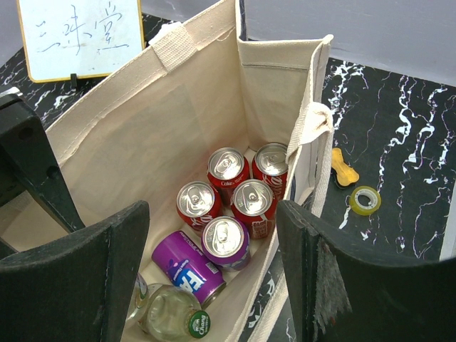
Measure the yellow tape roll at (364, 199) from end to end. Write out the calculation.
Real span ≈ 5.2 cm
Opposite edges: (353, 211), (375, 189)
Apparent span = √((375 - 353)² + (211 - 189)²) = 31 px
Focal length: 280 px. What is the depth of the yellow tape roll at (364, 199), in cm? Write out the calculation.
Distance = focal length · real span / apparent span = 280 · 5.2 / 31 = 47.0 cm
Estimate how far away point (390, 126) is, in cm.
53.6
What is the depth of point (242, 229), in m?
0.365
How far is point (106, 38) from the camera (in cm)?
64.8
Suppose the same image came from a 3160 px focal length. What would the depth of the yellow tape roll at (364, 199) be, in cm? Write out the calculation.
Distance = focal length · real span / apparent span = 3160 · 5.2 / 31 = 530.1 cm
